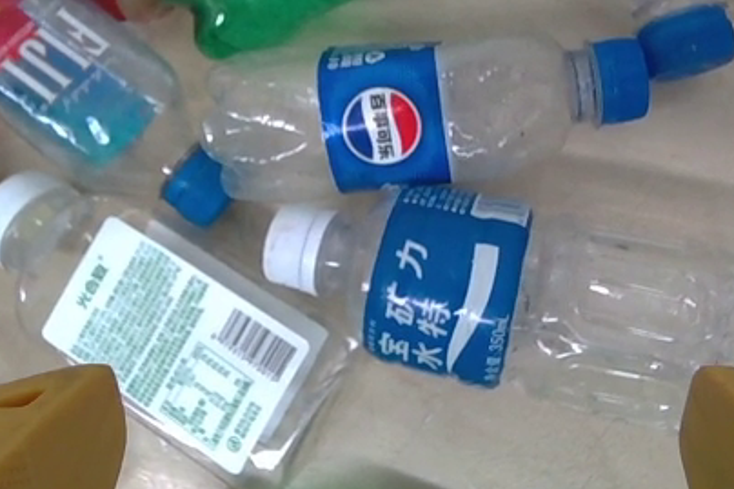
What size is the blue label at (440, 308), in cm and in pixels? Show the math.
Real size ≈ 5.8 cm
Edges: (427, 371), (464, 193)
Size in pixels = √((464 − 427)² + (371 − 193)²) = 182 px
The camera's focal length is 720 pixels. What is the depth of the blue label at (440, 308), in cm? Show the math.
Distance from the camera = focal length × real size / size in pixels = 720 × 5.8 / 182 = 22.9 cm
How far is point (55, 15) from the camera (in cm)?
26.7
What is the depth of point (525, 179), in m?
0.28
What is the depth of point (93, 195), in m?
0.29
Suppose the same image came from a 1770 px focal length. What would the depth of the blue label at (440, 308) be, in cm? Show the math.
Distance from the camera = focal length × real size / size in pixels = 1770 × 5.8 / 182 = 56.4 cm
